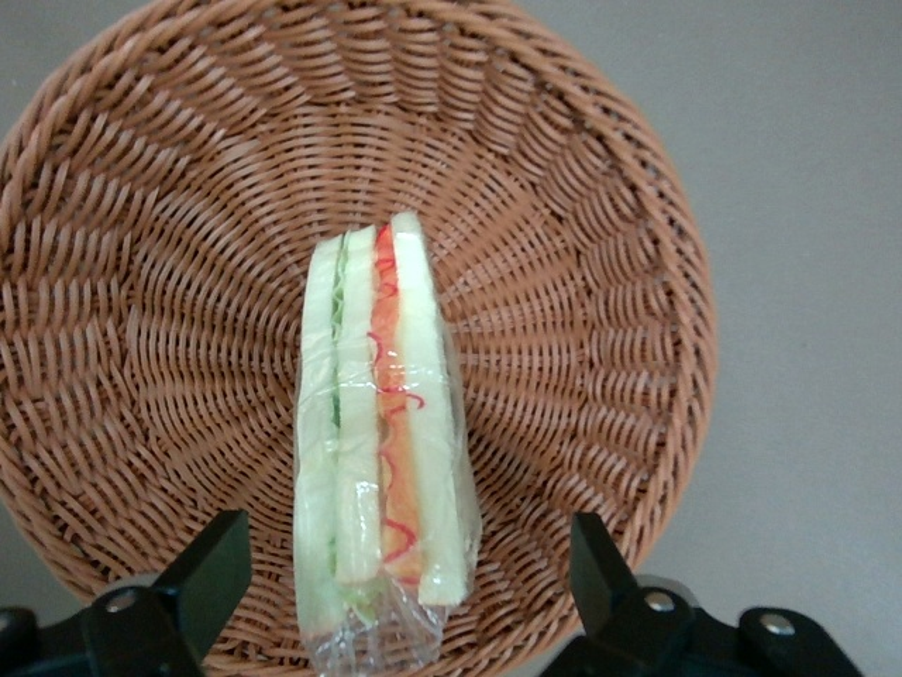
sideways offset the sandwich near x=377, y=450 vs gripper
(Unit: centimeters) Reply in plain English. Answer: 1.1 centimeters left, roughly.
